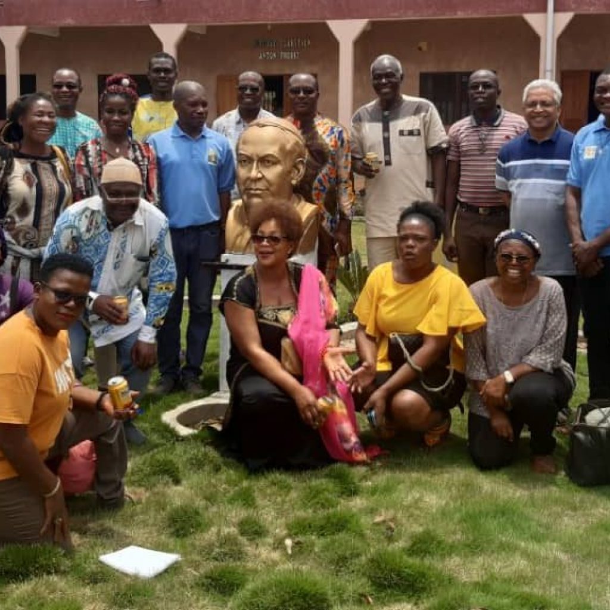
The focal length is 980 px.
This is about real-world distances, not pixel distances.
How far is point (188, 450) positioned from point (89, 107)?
56.2 ft

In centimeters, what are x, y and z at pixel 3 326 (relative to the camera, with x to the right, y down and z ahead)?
(-122, 9, 399)

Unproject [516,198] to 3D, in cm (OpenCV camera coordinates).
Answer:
(131, -66, 608)

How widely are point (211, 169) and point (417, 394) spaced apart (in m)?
2.21

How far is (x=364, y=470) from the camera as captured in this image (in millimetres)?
5281

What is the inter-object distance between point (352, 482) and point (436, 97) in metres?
15.7

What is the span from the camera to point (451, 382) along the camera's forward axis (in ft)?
18.3

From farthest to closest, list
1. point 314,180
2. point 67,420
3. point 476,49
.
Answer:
point 476,49 > point 314,180 > point 67,420

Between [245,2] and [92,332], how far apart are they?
14502 mm

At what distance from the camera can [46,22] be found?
19.9m

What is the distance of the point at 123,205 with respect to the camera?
528 centimetres

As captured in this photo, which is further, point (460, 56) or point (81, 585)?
point (460, 56)

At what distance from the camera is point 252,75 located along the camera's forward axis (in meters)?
7.31

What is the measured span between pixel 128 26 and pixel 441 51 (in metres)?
6.43

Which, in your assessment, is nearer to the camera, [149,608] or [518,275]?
[149,608]

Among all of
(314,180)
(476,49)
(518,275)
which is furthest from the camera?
(476,49)

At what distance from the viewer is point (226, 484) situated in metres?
5.09

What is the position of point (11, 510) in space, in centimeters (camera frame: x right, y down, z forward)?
(-121, 85, 405)

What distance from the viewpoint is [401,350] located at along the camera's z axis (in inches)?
217

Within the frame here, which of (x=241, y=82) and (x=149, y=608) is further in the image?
(x=241, y=82)

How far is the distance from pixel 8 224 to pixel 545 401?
3087mm

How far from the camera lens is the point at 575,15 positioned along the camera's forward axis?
1845 centimetres

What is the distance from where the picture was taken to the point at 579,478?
5.09m
